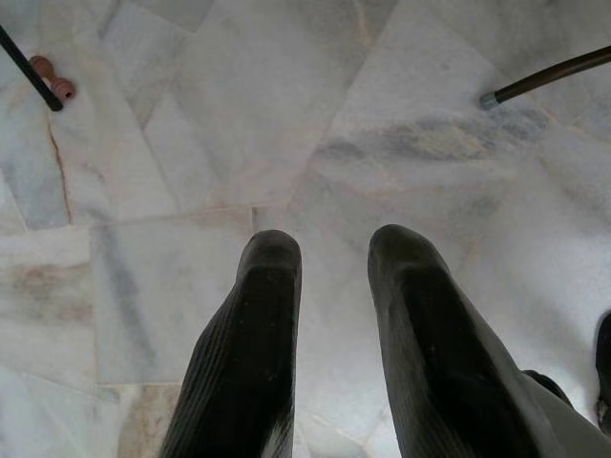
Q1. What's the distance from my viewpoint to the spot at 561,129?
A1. Approximately 61.4cm

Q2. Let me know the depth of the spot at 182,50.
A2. Approximately 75.5cm

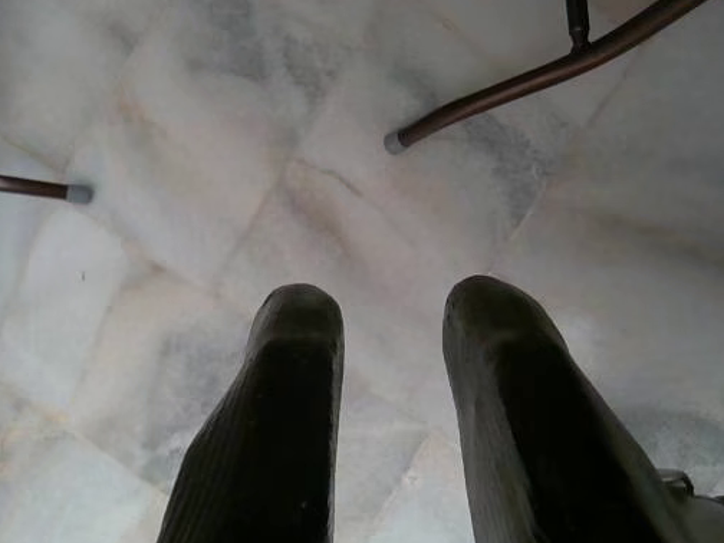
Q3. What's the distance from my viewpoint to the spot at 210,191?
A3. Approximately 72.8cm

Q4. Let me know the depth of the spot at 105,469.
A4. Approximately 73.1cm

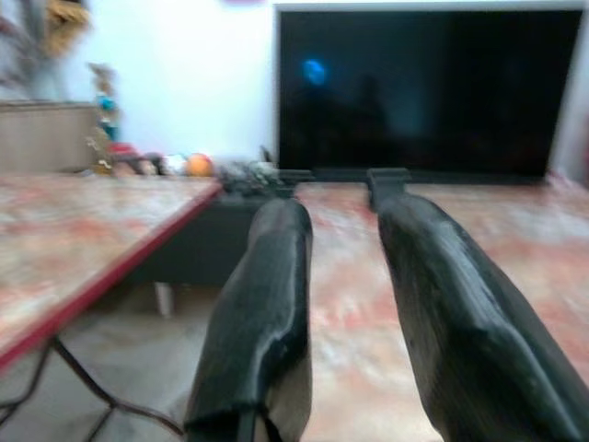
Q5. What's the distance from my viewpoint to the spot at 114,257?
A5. Approximately 50.0cm

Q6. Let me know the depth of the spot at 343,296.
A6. Approximately 40.6cm

